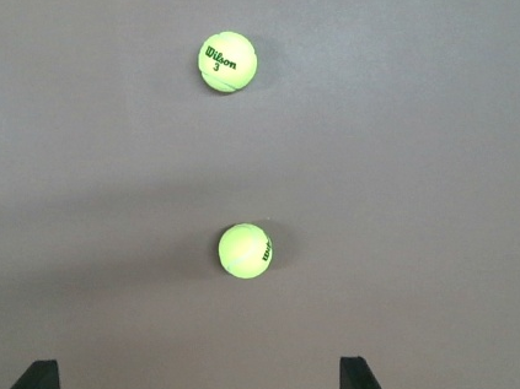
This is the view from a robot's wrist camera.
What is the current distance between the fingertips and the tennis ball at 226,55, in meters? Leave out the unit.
0.427
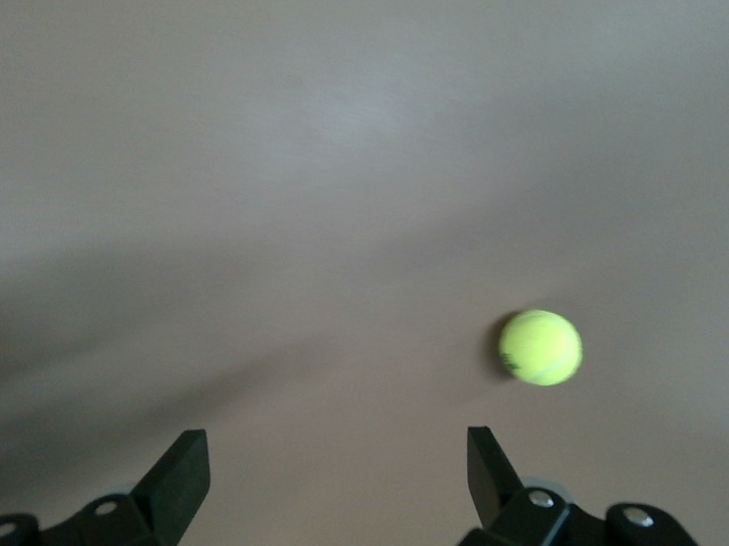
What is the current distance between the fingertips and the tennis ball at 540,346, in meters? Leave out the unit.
0.271
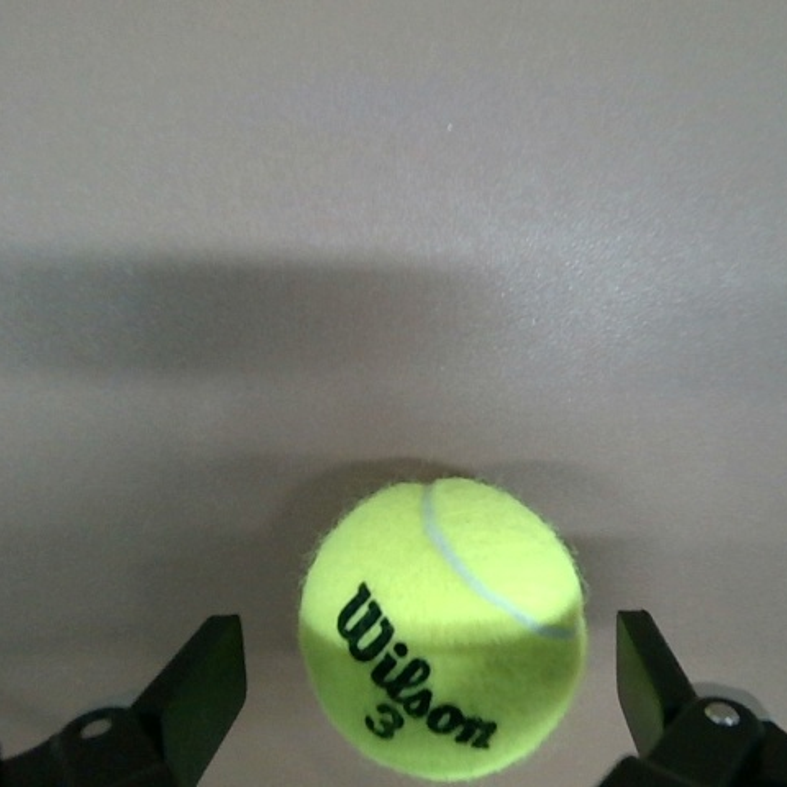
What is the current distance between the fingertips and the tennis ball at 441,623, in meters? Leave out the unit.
0.040
